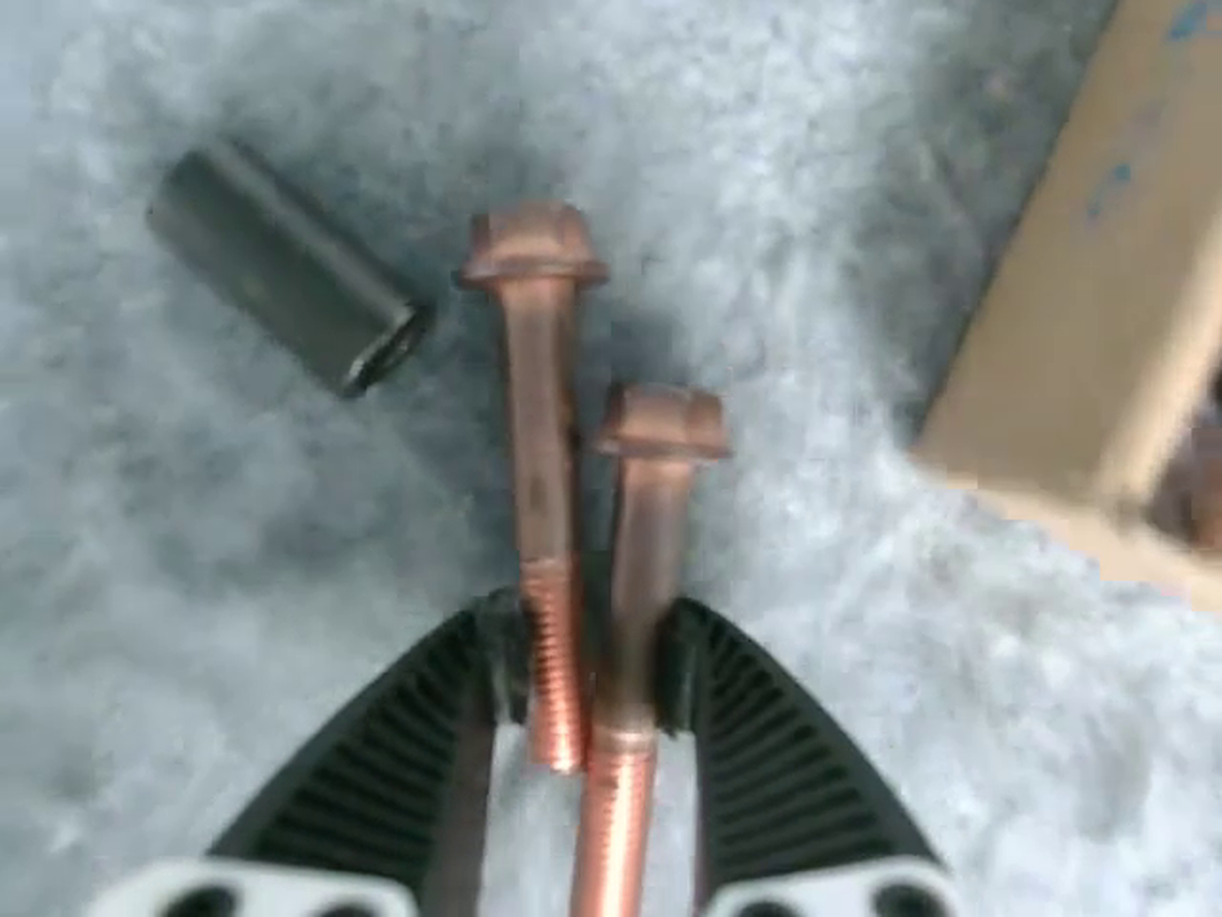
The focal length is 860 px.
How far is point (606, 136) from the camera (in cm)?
12.6
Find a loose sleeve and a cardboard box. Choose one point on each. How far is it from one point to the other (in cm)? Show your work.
Loose sleeve: at (287, 266), depth ≈ 11.2 cm
Cardboard box: at (1091, 287), depth ≈ 9.7 cm
Offset across the image ≈ 9.6 cm
Depth offset = 11.2 − 9.7 = 1.5 cm
Distance = √(offset across the image² + depth offset²) = √(9.6² + 1.5²) = 9.7 cm
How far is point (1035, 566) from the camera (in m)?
0.131
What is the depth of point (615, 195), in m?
0.126
